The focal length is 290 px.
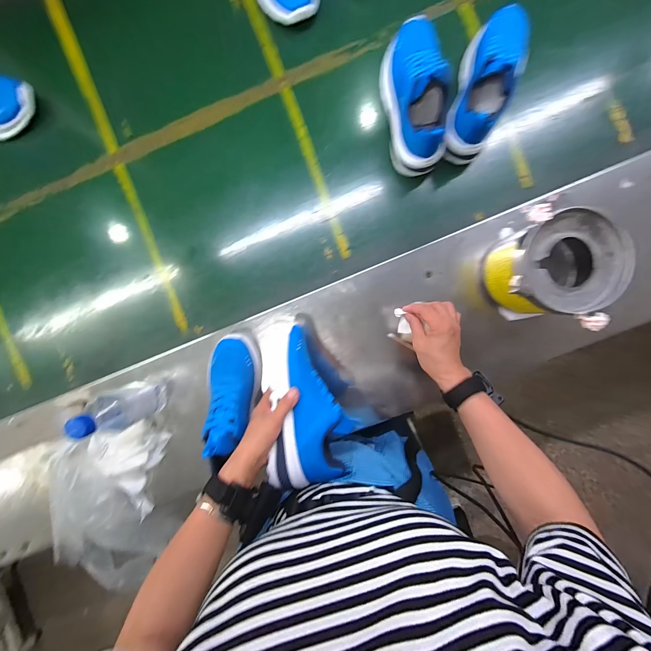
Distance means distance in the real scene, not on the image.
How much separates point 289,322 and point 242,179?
30.4 centimetres

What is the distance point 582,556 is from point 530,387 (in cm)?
119.2

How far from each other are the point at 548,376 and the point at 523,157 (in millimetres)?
1103

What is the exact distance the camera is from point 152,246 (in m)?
0.560

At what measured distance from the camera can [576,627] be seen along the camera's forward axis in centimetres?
17.3

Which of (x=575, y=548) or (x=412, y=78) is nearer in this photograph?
(x=575, y=548)

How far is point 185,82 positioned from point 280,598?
85.2 cm

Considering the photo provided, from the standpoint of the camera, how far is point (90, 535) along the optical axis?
489mm

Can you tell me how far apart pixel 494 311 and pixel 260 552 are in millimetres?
488

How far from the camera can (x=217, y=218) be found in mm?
570

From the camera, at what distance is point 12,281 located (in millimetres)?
548

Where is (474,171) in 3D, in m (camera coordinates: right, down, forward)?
(0.272, -0.280, 0.524)

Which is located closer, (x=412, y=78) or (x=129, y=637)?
(x=129, y=637)

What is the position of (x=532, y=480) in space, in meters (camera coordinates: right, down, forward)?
(0.222, 0.167, 0.309)

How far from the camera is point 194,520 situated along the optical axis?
338 mm

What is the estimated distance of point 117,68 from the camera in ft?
1.714

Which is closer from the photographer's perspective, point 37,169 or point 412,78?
point 412,78

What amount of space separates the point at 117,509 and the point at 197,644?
43.3cm

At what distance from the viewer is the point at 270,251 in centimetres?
54.2

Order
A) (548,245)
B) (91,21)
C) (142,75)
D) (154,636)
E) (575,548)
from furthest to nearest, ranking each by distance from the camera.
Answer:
(142,75) → (91,21) → (548,245) → (154,636) → (575,548)

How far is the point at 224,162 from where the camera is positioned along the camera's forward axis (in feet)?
1.842

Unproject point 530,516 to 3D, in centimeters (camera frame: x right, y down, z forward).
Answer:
(21.6, 20.1, 30.3)

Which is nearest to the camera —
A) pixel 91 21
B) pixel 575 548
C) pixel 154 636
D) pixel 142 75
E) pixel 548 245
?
pixel 575 548
